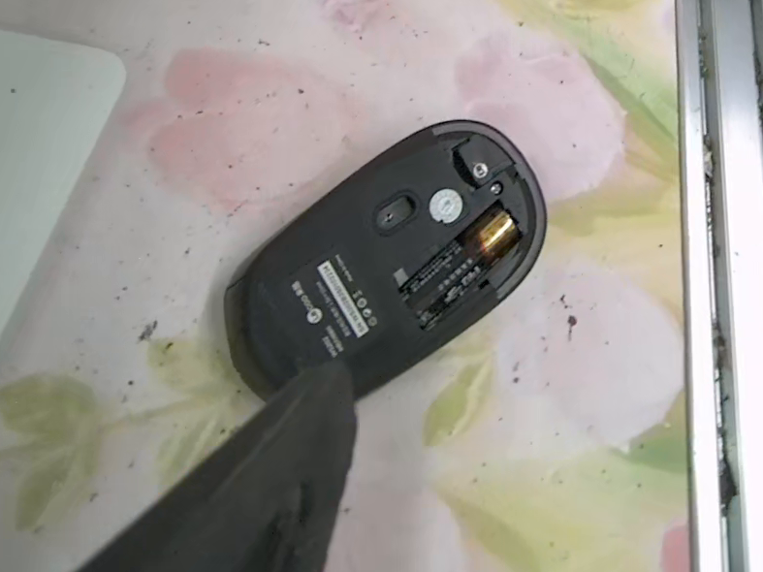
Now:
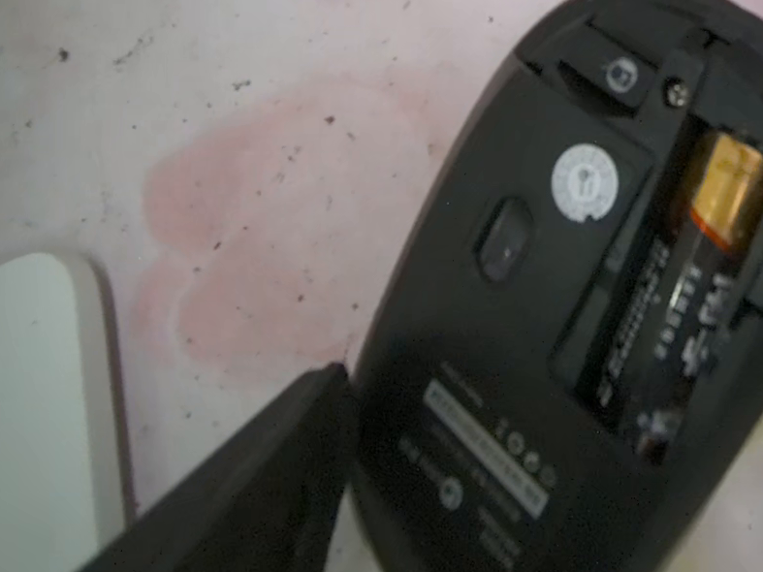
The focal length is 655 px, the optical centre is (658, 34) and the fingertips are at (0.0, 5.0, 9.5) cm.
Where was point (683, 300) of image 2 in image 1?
[460, 271]
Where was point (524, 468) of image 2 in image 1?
[361, 314]
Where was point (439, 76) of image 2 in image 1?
[369, 108]
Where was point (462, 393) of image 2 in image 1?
[342, 272]
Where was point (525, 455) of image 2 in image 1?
[365, 309]
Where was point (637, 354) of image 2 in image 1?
[429, 285]
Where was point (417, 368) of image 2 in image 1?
[321, 253]
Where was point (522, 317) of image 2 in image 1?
[390, 252]
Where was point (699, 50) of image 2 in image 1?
[511, 176]
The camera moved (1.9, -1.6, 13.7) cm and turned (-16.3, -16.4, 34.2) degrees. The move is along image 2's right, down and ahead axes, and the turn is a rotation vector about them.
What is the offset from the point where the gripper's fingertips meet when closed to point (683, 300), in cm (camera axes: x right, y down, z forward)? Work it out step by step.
Match in image 1: (460, 271)
Lens distortion: small
Without the rotation = (460, 271) rotated by (16.3, 16.4, -34.2) degrees = (750, 92)
Disparity in y = 92 - 300 = -208 px
Pixels from centre = 92 - 34 = 58 px
Depth = (focal length × move down - pixels from centre × move ahead) / disparity = (655 × (-1.6) - 58 × 13.7) / (-208) = (-1048 - 794.6) / (-208) = -1842.6 / (-208) = 8.9 cm
Right of the camera ≈ 0.3 cm
Down from the camera ≈ 3.4 cm
From the fingertips = (right, down, depth) - fingertips = (0.3, 3.4, 8.9) - (0.0, 5.0, 9.5) = (0.3, -1.6, -0.6) cm
Between the fingers? no
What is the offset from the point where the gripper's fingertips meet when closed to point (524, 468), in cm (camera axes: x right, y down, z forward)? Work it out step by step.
Match in image 1: (361, 314)
Lens distortion: small
Without the rotation = (361, 314) rotated by (16.3, 16.4, -34.2) degrees = (699, 162)
Disparity in y = 162 - 468 = -306 px
Pixels from centre = 162 - 34 = 128 px
Depth = (focal length × move down - pixels from centre × move ahead) / disparity = (655 × (-1.6) - 128 × 13.7) / (-306) = (-1048 - 1753.6) / (-306) = -2801.6 / (-306) = 9.2 cm
Right of the camera ≈ -1.9 cm
Down from the camera ≈ 5.7 cm
From the fingertips = (right, down, depth) - fingertips = (-1.9, 5.7, 9.2) - (0.0, 5.0, 9.5) = (-1.9, 0.7, -0.3) cm
Between the fingers? yes
